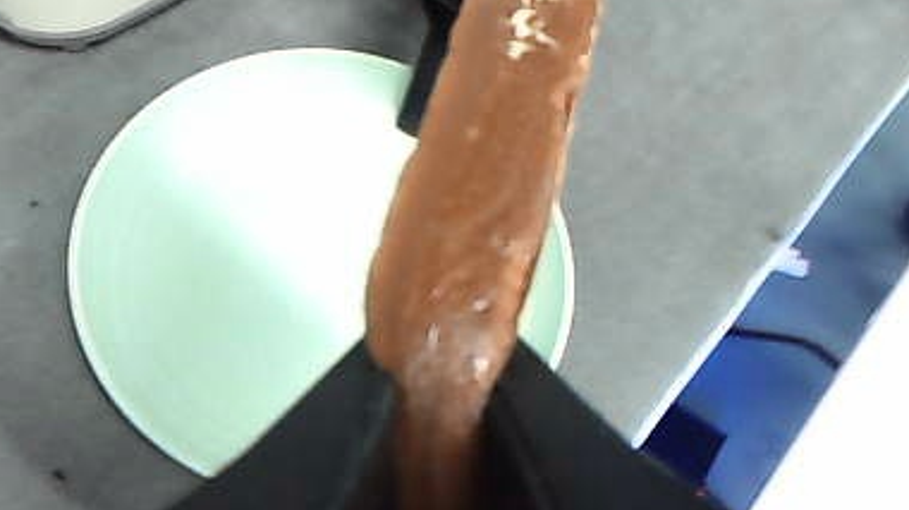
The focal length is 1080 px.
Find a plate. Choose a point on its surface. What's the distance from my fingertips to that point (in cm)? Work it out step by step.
Where the fingertips would meet: at (437, 351), depth ≈ 13.3 cm
Plate: at (230, 252), depth ≈ 46.5 cm
Forward = object depth - fingertip depth = 46.5 - 13.3 = 33.2 cm
Right of the fingertips ≈ -8.9 cm
Down from the fingertips ≈ 2.5 cm
Total distance = √(forward² + right² + down²) = √(33.2² + (-8.9)² + 2.5²) = 34.5 cm
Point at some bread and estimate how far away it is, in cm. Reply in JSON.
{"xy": [482, 156], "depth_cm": 11.5}
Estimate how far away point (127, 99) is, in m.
0.510
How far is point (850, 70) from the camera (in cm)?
56.9
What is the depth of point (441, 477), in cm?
10.9
